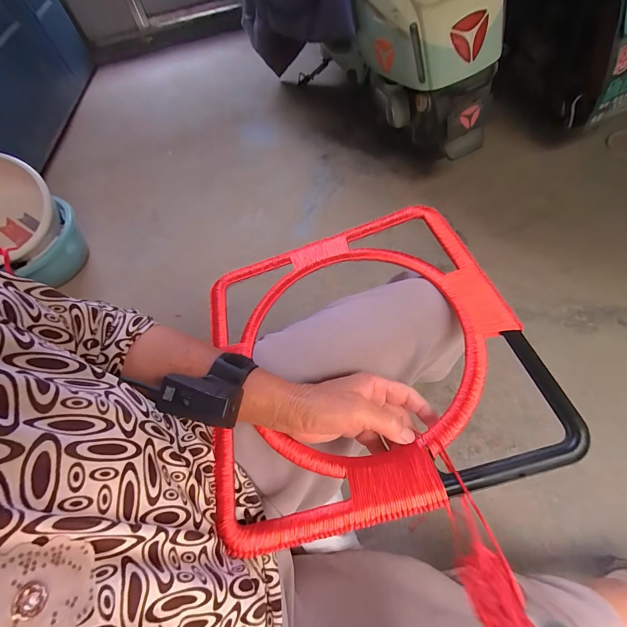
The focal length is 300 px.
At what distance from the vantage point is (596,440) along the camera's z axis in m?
0.730

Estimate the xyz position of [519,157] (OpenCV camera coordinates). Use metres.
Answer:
(0.799, -0.605, 1.146)

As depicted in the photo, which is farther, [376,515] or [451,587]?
[451,587]

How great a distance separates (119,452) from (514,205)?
4.340ft

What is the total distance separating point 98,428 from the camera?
0.191 meters

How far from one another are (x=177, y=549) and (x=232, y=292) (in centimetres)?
88.0

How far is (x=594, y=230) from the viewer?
1.002 meters

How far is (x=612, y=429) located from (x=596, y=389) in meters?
0.097

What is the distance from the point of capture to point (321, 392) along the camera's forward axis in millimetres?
271

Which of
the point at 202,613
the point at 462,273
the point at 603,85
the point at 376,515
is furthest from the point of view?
the point at 603,85

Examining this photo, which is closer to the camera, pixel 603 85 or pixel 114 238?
pixel 603 85

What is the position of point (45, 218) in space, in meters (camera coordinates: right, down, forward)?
(-0.967, -0.344, 1.066)

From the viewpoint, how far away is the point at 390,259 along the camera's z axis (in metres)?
0.386

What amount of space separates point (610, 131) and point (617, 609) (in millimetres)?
1593

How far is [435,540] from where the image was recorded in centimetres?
63.6

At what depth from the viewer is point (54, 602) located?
0.133 metres

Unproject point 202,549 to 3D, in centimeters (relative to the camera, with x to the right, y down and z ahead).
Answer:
(-8.2, 17.5, 21.9)

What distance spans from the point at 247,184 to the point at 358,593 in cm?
172.0

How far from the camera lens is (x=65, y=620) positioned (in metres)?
0.133

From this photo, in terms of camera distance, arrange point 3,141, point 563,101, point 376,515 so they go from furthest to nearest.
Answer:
point 3,141 → point 563,101 → point 376,515

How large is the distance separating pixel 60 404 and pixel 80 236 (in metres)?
1.228

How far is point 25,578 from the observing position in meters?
0.132

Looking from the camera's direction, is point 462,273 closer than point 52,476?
No
